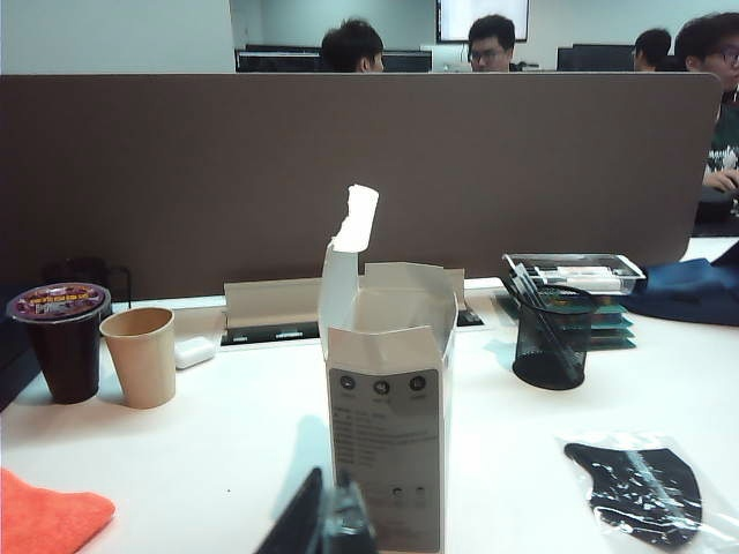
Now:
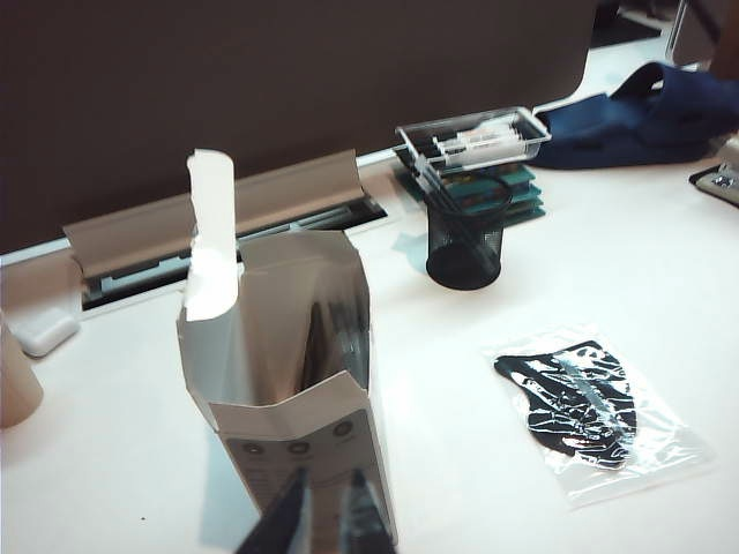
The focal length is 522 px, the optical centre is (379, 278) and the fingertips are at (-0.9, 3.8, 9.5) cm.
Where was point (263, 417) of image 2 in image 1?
[362, 345]
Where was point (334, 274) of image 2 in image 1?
[431, 306]
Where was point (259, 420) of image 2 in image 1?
[358, 348]
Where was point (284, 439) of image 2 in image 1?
[373, 373]
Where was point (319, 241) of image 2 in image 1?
[426, 275]
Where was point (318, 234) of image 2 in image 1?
[425, 269]
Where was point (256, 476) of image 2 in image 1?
[342, 417]
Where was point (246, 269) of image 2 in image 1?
[365, 284]
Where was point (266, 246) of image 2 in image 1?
[383, 269]
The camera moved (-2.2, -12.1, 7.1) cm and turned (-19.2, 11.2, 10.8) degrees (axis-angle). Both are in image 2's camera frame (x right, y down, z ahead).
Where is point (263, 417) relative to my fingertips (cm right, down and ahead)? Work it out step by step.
In image 1: (362, 345)
Lens distortion: small
Corrected for the turn = (362, 345) rotated by (19.2, -11.2, -10.8) degrees = (253, 180)
Parallax in y = 180 − 417 = -237 px
Pixels from centre = 180 − 278 = -98 px
Depth = (focal length × move down − pixels from centre × move ahead) ÷ parallax = (522 × (-12.1) − (-98) × 7.1) ÷ (-237) = (-6316.2 − (-695.8)) ÷ (-237) = -5620.4 ÷ (-237) = 23.7 cm
Right of the camera = (x − centre x) × depth ÷ focal length = (263 − 379) × 23.7 ÷ 522 = -5.3 cm
Down from the camera = (y − centre y) × depth ÷ focal length = (417 − 278) × 23.7 ÷ 522 = 6.3 cm
Offset = (right, down, depth) − fingertips = (-5.3, 6.3, 23.7) − (-0.9, 3.8, 9.5) = (-4.4, 2.5, 14.2) cm
If I closed now, would that point be between the fingertips? no
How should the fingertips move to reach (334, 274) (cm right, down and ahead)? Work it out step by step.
In image 1: (431, 306)
Lens distortion: small
Corrected for the turn = (431, 306) rotated by (19.2, -11.2, -10.8) degrees = (316, 127)
Parallax in y = 127 − 274 = -147 px
Pixels from centre = 127 − 278 = -151 px
Depth = (focal length × move down − pixels from centre × move ahead) ÷ parallax = (522 × (-12.1) − (-151) × 7.1) ÷ (-147) = (-6316.2 − (-1072.1)) ÷ (-147) = -5244.1 ÷ (-147) = 35.7 cm
Right of the camera = (x − centre x) × depth ÷ focal length = (334 − 379) × 35.7 ÷ 522 = -3.1 cm
Down from the camera = (y − centre y) × depth ÷ focal length = (274 − 278) × 35.7 ÷ 522 = -0.3 cm
Offset = (right, down, depth) − fingertips = (-3.1, -0.3, 35.7) − (-0.9, 3.8, 9.5) = (-2.2, -4.1, 26.2) cm
If I closed now, would that point be between the fingertips? no
